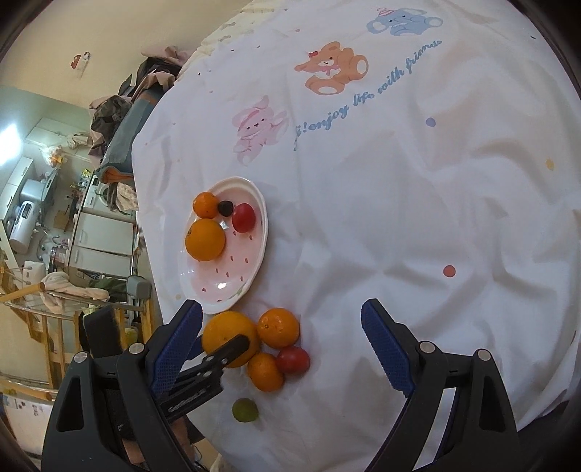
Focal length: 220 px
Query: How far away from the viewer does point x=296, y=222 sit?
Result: 251 mm
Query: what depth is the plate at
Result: 266 mm
